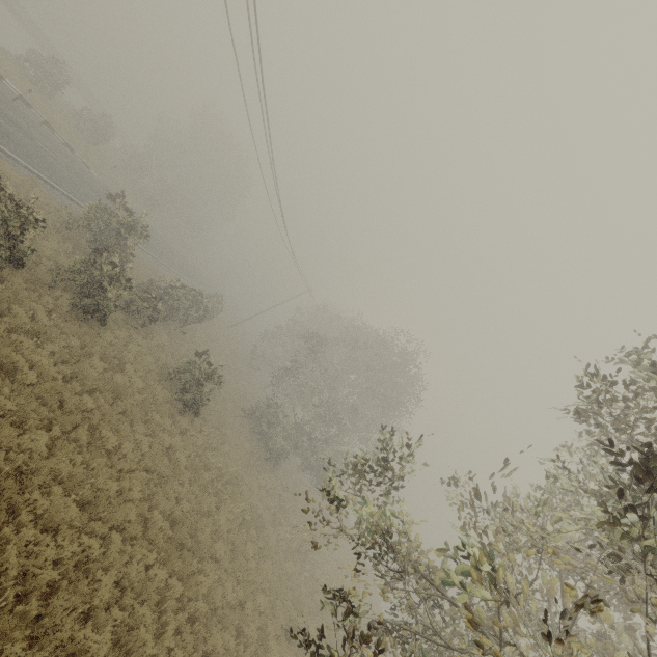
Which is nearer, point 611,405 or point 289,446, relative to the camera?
point 611,405

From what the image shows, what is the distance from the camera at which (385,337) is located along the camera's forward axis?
26685 mm

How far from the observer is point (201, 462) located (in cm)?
1508

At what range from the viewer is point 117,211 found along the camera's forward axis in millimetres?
16857

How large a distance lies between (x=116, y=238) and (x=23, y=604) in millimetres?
15251

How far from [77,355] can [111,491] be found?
5.04m

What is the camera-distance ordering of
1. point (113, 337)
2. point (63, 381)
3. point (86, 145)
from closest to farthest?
point (63, 381) → point (113, 337) → point (86, 145)

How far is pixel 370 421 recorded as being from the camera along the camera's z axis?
28699 millimetres

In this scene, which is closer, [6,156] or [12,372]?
[12,372]

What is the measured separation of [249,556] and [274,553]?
12.0 ft

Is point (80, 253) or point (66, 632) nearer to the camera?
point (66, 632)

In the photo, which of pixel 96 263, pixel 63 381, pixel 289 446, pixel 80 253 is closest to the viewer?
pixel 63 381

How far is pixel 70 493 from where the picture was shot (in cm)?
839

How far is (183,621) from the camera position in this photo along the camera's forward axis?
30.3 ft

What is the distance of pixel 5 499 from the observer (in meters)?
6.78

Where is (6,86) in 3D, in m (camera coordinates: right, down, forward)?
(-20.24, -15.20, 20.86)

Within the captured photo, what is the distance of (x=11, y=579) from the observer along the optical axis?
6181 millimetres

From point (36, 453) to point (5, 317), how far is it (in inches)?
168

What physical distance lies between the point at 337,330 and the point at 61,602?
34443 millimetres

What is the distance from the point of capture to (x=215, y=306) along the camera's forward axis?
3172 centimetres

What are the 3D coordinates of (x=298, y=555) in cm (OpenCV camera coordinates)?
(-170, 1270, 1859)
